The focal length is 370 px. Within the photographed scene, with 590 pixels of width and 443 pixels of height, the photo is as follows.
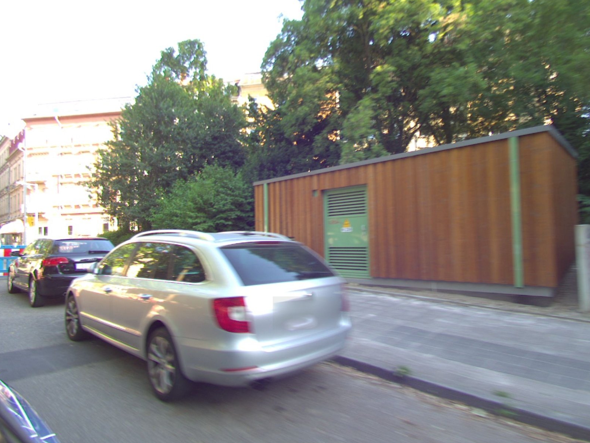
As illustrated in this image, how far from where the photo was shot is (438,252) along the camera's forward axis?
24.6ft

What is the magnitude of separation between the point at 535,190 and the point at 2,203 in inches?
2672

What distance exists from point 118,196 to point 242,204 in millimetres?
9760

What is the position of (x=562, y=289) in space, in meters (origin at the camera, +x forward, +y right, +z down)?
(6.45, 4.81, 1.19)

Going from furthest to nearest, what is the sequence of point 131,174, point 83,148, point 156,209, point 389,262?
point 83,148, point 131,174, point 156,209, point 389,262

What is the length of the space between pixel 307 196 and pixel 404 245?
3.16 metres

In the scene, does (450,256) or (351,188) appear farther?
(351,188)

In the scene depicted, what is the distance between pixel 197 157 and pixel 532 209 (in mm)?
16401

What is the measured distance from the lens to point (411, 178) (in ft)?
26.1

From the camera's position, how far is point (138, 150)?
18.6 meters

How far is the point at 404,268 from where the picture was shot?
8.04 m

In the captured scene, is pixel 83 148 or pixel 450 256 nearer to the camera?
pixel 450 256

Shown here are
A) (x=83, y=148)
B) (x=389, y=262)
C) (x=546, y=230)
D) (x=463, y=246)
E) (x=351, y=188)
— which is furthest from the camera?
(x=83, y=148)

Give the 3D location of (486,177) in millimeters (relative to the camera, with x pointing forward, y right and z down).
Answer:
(6868, 3645, -810)

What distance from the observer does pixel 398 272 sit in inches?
321

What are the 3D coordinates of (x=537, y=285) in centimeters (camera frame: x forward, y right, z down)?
(631, 426, 108)

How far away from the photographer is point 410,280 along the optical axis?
26.3 ft

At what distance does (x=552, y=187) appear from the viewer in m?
6.14

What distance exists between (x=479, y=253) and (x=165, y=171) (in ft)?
53.6

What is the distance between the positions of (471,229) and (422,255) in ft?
3.72

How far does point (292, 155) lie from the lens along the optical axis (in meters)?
16.2

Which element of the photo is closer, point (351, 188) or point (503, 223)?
point (503, 223)

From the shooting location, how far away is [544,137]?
20.3 feet
